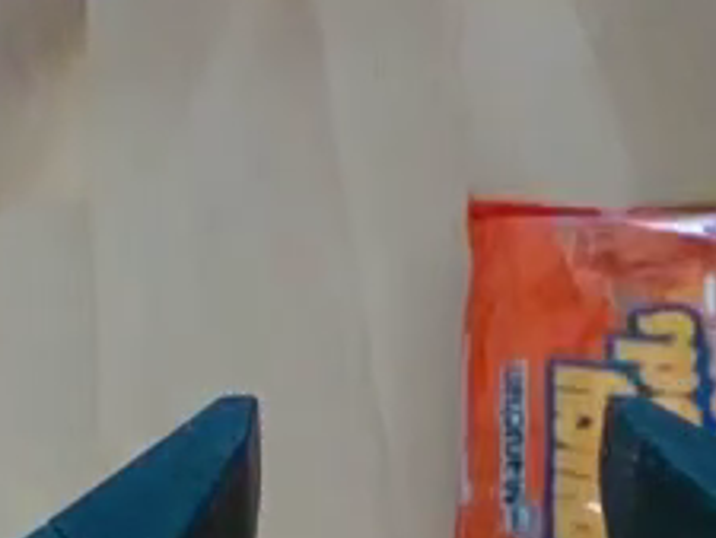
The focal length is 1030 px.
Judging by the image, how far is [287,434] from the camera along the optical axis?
1.069 feet

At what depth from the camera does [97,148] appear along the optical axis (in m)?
0.39

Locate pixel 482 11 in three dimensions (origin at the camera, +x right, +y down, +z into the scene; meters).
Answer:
(0.046, -0.096, 0.382)

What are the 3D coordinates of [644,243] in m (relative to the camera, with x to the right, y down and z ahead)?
(0.083, -0.007, 0.302)

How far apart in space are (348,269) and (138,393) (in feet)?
0.27

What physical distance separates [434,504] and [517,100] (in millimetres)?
144

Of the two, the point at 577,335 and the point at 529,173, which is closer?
the point at 577,335

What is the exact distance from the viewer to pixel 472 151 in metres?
0.36

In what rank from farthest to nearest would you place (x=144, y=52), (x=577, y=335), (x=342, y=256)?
(x=144, y=52) > (x=342, y=256) > (x=577, y=335)

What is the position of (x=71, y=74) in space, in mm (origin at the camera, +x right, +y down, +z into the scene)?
(-113, -77, 403)

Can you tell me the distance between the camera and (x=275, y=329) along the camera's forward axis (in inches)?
13.47

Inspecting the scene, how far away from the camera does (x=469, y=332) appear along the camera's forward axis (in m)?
0.31

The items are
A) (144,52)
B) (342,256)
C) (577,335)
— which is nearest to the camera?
(577,335)

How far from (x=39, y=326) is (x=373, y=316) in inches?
4.65

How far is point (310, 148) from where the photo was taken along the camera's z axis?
1.212ft

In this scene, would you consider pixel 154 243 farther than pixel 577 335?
Yes

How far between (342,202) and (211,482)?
0.28 meters

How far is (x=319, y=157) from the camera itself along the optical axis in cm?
36.7

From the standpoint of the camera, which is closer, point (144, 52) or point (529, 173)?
point (529, 173)

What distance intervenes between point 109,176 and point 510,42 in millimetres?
155

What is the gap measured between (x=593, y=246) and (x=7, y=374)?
0.20 metres

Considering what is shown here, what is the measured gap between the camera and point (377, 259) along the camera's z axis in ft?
1.14

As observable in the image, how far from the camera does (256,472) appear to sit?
3.89 inches
